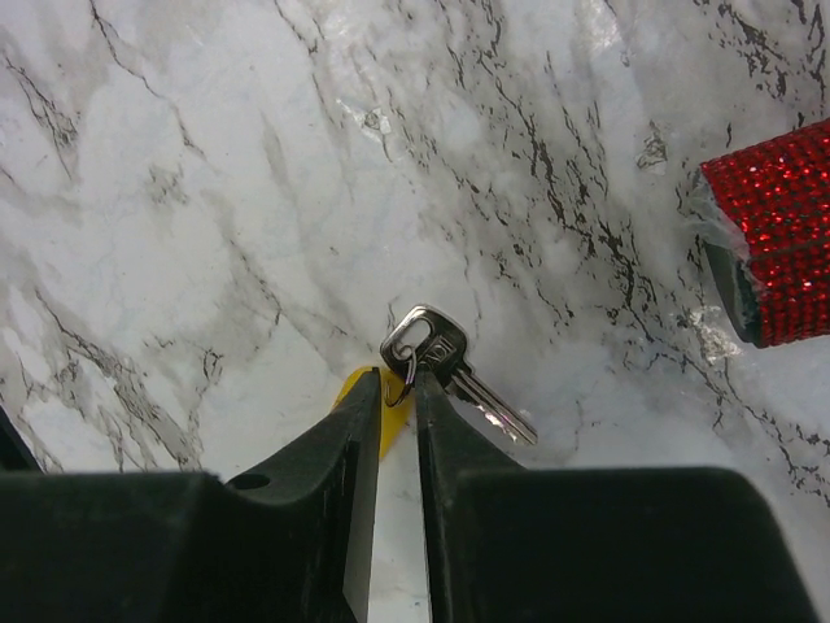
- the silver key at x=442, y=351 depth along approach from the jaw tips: 0.007 m
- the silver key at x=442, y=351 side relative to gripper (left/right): Right
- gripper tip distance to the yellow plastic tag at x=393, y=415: 0.017 m
